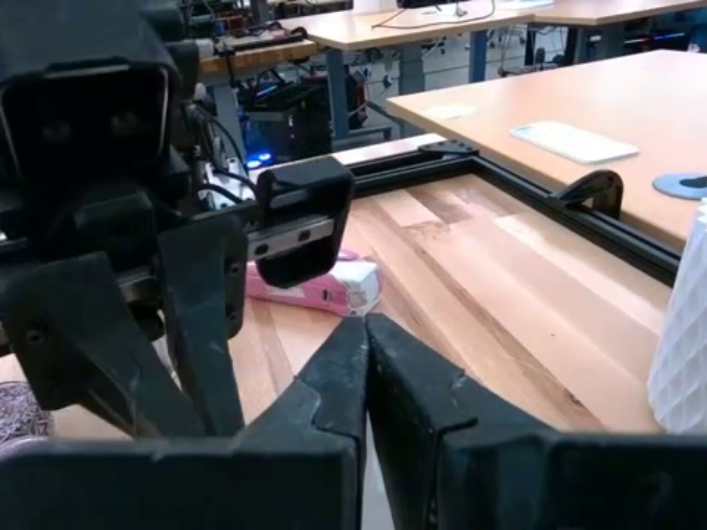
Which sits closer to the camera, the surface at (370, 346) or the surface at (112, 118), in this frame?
The surface at (370, 346)
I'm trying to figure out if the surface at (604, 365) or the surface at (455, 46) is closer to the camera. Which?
The surface at (604, 365)
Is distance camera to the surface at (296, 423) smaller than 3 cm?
No
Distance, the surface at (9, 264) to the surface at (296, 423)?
11.1 cm
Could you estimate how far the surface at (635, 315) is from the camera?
34.6 cm
